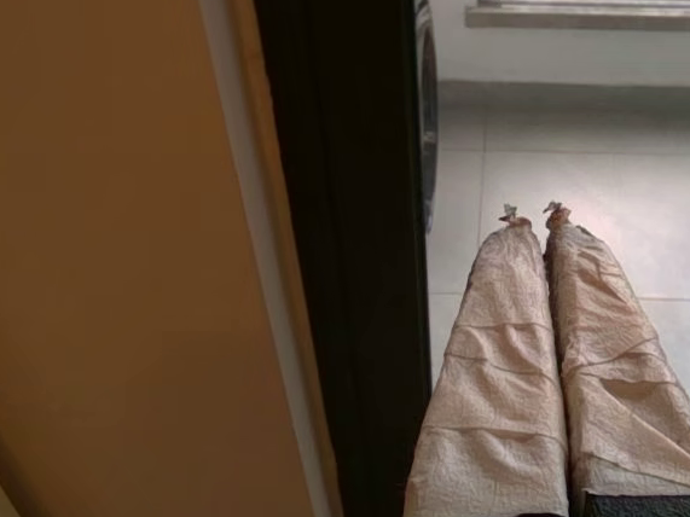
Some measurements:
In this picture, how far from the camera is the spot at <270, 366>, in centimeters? The spot at <270, 366> sits about 63.1 cm away.
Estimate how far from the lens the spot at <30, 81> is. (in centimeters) Roughly 50.3 cm from the viewpoint.
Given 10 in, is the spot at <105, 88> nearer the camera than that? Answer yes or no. No.
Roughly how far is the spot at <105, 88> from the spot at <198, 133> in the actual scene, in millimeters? It's about 57 mm.
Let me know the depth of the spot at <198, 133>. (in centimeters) Roughly 50.9 cm.
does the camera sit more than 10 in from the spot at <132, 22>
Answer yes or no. Yes.
